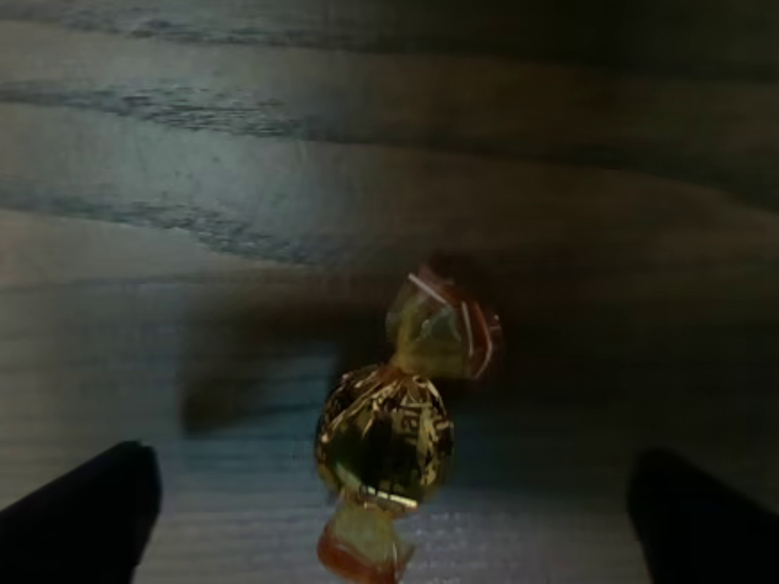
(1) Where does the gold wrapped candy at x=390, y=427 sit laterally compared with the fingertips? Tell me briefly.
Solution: 2 mm left, approximately.
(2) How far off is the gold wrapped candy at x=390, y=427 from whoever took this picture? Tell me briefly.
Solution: Maybe 92 mm.
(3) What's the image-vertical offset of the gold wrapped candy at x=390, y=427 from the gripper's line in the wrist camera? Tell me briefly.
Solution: 8 mm up in the wrist view.
